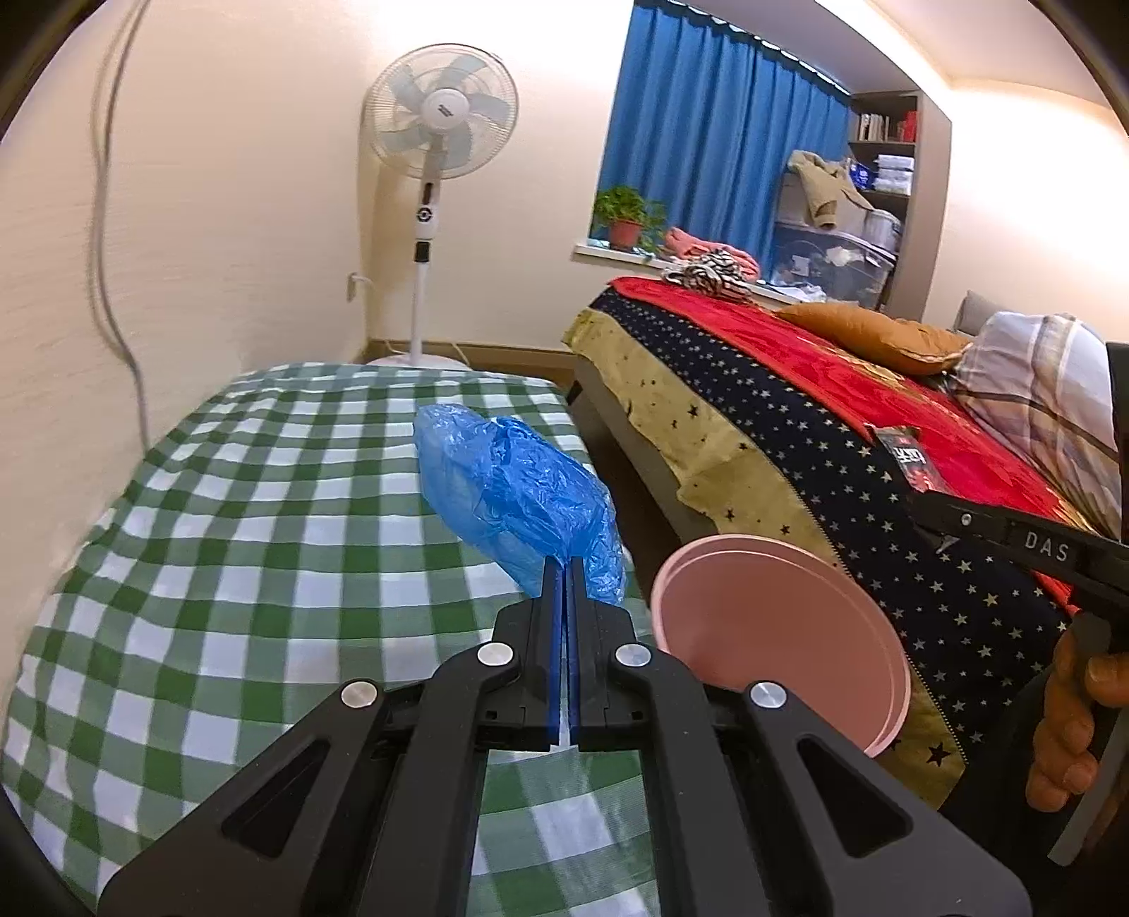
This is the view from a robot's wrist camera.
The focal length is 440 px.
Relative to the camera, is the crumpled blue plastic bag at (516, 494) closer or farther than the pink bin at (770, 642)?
closer
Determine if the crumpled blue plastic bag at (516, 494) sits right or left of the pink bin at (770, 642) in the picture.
left
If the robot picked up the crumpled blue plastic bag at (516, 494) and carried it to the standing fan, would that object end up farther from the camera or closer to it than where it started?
farther
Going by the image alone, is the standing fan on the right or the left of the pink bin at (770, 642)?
left
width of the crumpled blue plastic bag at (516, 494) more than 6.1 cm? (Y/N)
N
